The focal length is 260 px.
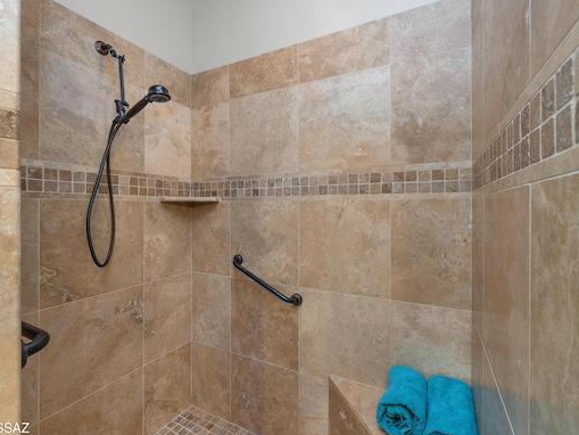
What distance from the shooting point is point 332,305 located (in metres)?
1.23

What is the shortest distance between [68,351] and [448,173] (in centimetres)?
169

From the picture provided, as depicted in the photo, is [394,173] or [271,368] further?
[271,368]

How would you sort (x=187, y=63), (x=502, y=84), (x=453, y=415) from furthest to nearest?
(x=187, y=63) > (x=453, y=415) > (x=502, y=84)

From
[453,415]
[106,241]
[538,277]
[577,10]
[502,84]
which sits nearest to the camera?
[577,10]

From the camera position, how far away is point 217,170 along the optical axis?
1.54 m

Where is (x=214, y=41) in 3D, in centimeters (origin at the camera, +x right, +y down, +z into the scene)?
(-44, -104, 152)

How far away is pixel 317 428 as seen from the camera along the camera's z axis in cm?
128

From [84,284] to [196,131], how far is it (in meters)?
0.97

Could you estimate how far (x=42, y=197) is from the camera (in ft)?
3.40

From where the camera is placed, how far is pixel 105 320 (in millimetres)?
1256

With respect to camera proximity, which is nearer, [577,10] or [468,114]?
[577,10]

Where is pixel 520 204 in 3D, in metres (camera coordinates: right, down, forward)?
(0.37, -0.02, 0.41)

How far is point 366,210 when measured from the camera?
1.14m

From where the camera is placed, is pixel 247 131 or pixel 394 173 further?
pixel 247 131

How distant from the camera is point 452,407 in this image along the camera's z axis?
2.79 ft

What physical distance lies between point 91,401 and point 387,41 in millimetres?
2021

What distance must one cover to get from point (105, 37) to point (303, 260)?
1397 mm

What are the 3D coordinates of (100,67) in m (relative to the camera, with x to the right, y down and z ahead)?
(-0.86, -0.69, 1.20)

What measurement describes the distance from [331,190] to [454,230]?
518 millimetres

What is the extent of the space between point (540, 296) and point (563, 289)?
0.07 meters

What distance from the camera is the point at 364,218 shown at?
1.15 metres

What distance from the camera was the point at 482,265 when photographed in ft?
2.48
